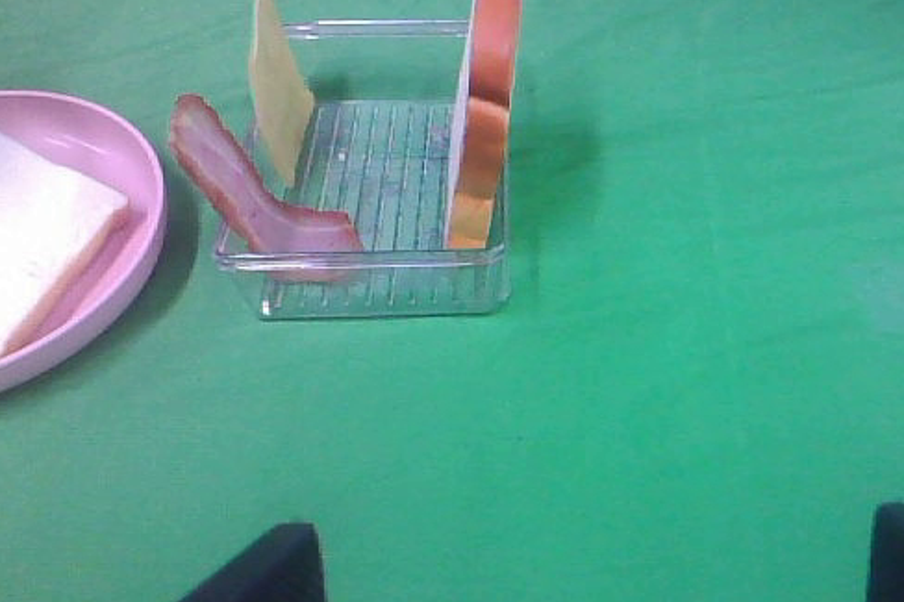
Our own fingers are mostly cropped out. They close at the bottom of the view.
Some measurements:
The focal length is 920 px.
The bacon strip seen at (275, 226) is located 39 cm from the end effector's fingertips.
